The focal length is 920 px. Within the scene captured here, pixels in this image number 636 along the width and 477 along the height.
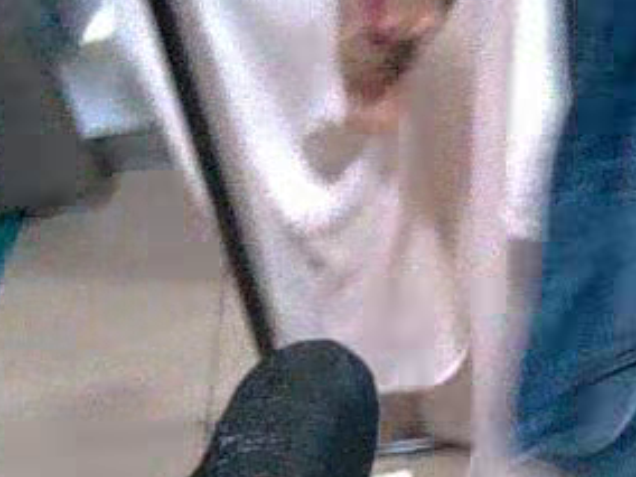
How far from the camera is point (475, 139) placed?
2.304 ft

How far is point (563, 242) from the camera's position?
0.983ft

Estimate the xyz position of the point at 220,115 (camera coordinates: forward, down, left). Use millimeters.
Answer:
(758, -97, 76)

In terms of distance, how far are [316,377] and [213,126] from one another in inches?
27.21

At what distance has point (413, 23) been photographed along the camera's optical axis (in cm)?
56.7

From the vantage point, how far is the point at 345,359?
0.306ft

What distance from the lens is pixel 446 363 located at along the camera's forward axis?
31.04 inches

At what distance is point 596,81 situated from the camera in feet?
0.959

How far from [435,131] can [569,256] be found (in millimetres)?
418

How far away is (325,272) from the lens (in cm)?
76.8

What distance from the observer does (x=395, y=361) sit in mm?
792

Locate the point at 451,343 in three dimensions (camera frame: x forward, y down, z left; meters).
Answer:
(0.797, 0.095, -0.118)

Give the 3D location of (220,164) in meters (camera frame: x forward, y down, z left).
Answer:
(0.789, -0.060, 0.080)

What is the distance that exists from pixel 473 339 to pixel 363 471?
0.738m

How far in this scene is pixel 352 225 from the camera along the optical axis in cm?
72.2
